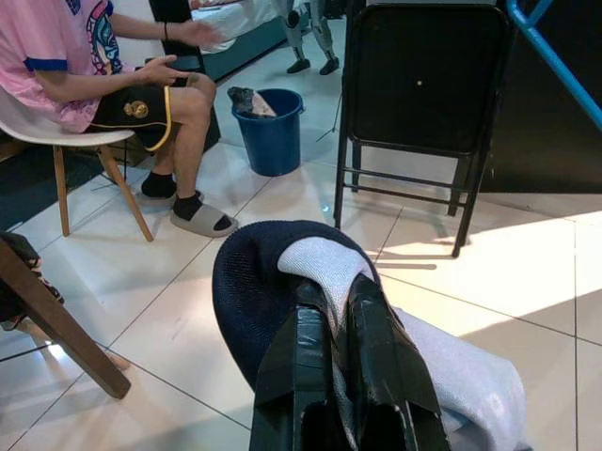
Measure the straight-line distance from the white cloth at (324, 268) to the surface at (262, 412). (Unit: centimetres)
4
What is the distance between the surface at (372, 292) and the surface at (518, 325), measured point to point? (Unit: centimetres)
104
what is distance between the surface at (33, 76) and the surface at (467, 308)
(Unit: centimetres)
123
Which of the surface at (242, 114) and the white cloth at (324, 268) is at the greater distance from the camera?
surface at (242, 114)
what is distance of the surface at (518, 325) to the camera
(Unit: centimetres)
95
So is the surface at (262, 412) further from the camera than 3.1 centimeters, would you say? True or false?
True.
Could you estimate how far the surface at (467, 308) is from the camera? (Unit: centimetres)
100
